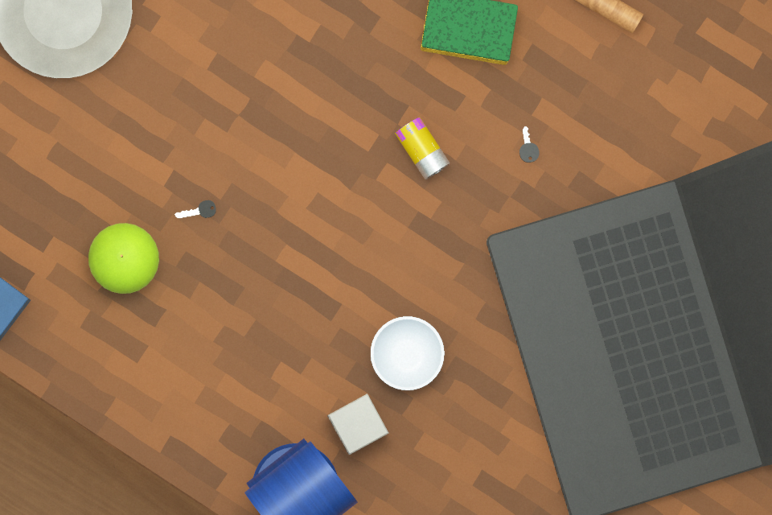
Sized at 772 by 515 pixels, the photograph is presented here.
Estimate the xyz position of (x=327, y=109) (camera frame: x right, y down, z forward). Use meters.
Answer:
(-0.064, -0.163, 3.214)

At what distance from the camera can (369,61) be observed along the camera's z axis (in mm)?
3219

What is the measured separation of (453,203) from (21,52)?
50.1 centimetres

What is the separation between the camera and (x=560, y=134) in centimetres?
322.1

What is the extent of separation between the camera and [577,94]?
3.225 meters

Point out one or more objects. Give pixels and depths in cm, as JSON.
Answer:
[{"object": "sponge", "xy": [470, 29], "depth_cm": 319.0}, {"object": "laptop", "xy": [649, 333], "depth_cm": 319.7}]

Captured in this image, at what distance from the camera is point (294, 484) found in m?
2.666

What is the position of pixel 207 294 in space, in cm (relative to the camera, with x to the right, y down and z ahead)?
(-19.6, 4.0, 319.6)

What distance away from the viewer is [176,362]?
3.190m

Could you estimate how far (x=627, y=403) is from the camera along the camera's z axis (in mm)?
3192

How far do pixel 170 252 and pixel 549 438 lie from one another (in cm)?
46.2

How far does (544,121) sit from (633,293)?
0.214 meters

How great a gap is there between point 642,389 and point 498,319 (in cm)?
17.4

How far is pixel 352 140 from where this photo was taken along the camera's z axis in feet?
10.541

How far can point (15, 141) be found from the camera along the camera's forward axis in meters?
3.200
